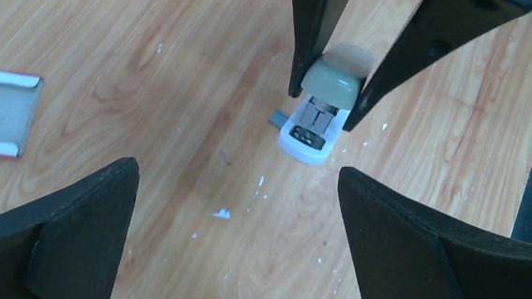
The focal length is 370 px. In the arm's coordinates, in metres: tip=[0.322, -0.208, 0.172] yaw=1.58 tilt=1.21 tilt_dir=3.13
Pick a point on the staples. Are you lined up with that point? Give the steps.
Staples: at (314, 126)
Going straight down, the gripper lands at: (227, 211)
Offset right in the image ≈ 0.043 m
Offset up in the image ≈ 0.034 m
Image right, in the arm's axes = (cos(yaw), sin(yaw)) = (cos(1.58), sin(1.58)) = (-0.009, 1.000)
Image up, in the arm's axes = (-sin(yaw), cos(yaw)) = (-1.000, -0.009)
Move = offset right × image right + offset up × image up = 0.043 × (-0.009, 1.000) + 0.034 × (-1.000, -0.009) = (-0.034, 0.043) m
Target = tip + move = (0.322, -0.208) + (-0.034, 0.043) = (0.288, -0.165) m
Length of the move = √((-0.034)² + 0.043²) = 0.055 m
Lined up (within 0.02 m)? 0.055 ≥ 0.02, so no
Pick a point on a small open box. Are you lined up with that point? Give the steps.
Small open box: at (7, 114)
Going straight down, the gripper lands at: (227, 211)
Offset right in the image ≈ -0.187 m
Offset up in the image ≈ 0.071 m
Image right, in the arm's axes = (cos(yaw), sin(yaw)) = (cos(1.58), sin(1.58)) = (-0.009, 1.000)
Image up, in the arm's axes = (-sin(yaw), cos(yaw)) = (-1.000, -0.009)
Move = offset right × image right + offset up × image up = -0.187 × (-0.009, 1.000) + 0.071 × (-1.000, -0.009) = (-0.069, -0.188) m
Target = tip + move = (0.322, -0.208) + (-0.069, -0.188) = (0.253, -0.396) m
Length of the move = √((-0.069)² + (-0.188)²) = 0.200 m
Lined up (within 0.02 m)? 0.200 ≥ 0.02, so no
